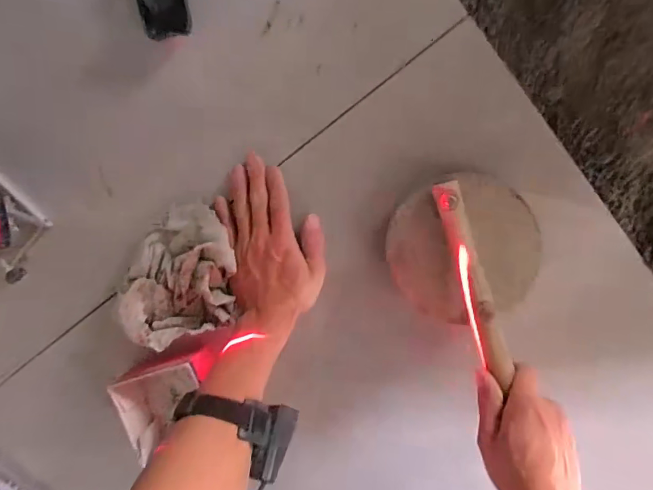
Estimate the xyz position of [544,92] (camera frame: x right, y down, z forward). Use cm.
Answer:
(23.9, -16.8, 47.9)

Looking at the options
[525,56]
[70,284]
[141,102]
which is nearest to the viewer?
[525,56]

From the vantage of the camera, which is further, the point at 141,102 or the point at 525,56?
the point at 141,102

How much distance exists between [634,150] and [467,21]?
0.234 m

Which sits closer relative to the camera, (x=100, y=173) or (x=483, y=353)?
(x=483, y=353)

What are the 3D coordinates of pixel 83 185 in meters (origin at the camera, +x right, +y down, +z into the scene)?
(-0.291, -0.071, 0.550)

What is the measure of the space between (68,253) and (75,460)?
0.911 feet

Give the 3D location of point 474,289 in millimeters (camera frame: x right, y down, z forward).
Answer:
(142, 43, 428)

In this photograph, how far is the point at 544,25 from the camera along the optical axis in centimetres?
47.4

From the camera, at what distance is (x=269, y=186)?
20.01 inches

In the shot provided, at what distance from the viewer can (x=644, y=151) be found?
482 millimetres

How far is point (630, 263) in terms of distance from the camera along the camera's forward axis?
1.581 feet

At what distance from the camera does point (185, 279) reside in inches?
20.14

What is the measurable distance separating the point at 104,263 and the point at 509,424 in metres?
0.487

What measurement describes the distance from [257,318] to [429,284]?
186 mm

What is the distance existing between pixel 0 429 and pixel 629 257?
0.792 metres

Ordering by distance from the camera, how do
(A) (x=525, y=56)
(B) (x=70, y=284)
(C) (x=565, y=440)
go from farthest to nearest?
(B) (x=70, y=284) → (A) (x=525, y=56) → (C) (x=565, y=440)

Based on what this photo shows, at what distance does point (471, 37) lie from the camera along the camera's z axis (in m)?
0.464

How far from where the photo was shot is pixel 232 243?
51.3 cm

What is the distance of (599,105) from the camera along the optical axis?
0.479 meters

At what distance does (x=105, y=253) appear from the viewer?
56.3cm

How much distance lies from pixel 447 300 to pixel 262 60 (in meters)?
0.334

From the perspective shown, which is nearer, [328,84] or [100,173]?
[328,84]
